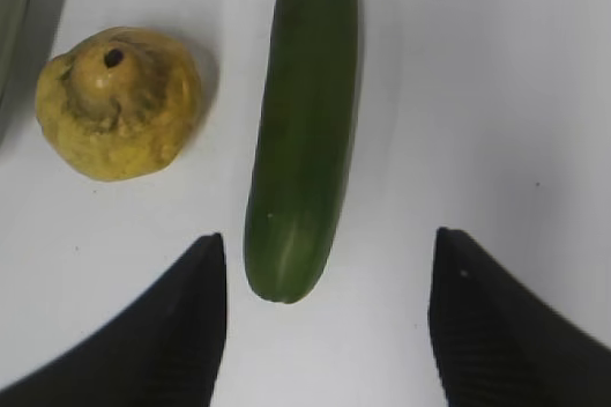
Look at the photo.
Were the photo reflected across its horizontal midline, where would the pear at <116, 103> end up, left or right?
left
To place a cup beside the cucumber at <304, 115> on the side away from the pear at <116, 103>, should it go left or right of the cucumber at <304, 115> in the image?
right
